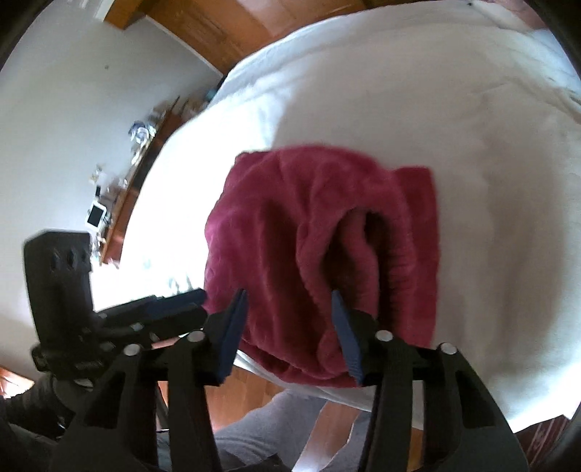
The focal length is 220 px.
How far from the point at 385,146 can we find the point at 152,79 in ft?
11.39

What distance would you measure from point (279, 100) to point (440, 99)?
37.9 centimetres

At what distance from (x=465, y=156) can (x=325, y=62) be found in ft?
1.40

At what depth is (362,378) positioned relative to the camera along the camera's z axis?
67 millimetres

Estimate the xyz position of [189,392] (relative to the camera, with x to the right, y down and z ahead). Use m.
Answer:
(-0.031, 0.048, 0.053)

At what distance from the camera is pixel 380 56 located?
0.34 meters

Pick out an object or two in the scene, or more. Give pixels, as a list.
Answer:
- low wooden shelf (138, 174)

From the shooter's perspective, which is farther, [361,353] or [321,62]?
[321,62]

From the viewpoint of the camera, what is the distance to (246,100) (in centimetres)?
59.1

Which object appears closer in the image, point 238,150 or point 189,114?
point 238,150

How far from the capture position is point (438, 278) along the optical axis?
0.723 ft

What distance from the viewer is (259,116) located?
50.9 cm

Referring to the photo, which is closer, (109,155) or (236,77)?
(236,77)

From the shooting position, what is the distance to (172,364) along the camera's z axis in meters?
0.06

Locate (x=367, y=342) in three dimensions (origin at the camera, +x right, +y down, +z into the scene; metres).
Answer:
(0.032, 0.042, 0.080)

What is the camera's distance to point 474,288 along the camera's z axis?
187 mm

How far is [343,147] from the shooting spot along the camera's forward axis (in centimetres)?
34.5

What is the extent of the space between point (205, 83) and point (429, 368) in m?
3.97
